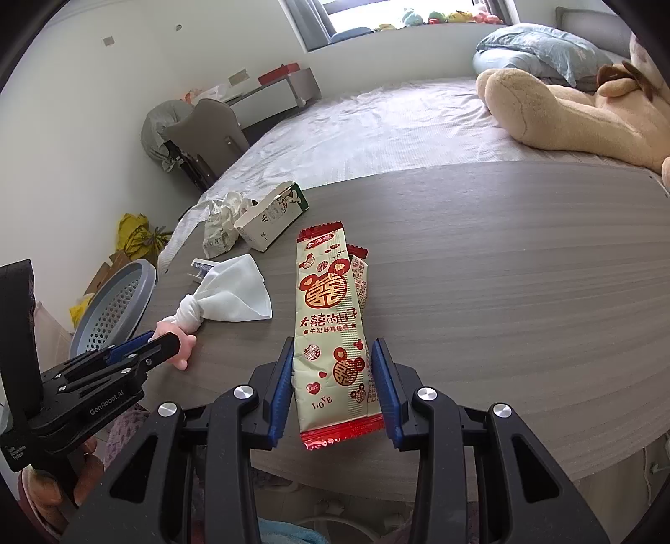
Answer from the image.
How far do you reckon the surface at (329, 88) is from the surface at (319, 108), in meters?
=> 0.368 m.
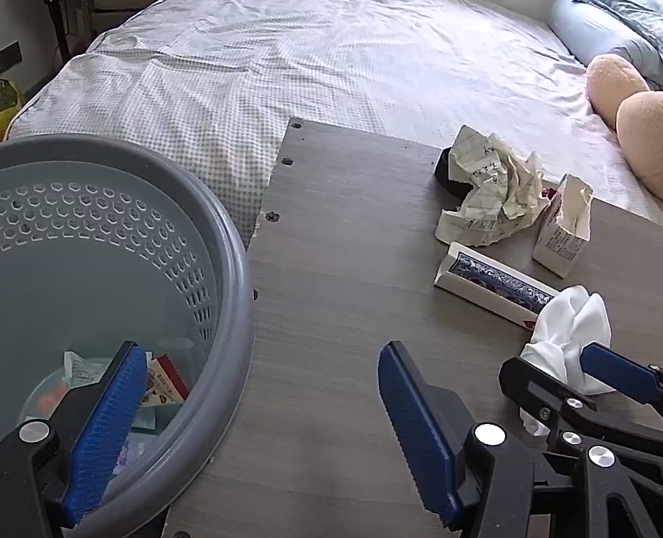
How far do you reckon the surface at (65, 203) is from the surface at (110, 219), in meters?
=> 0.039 m.
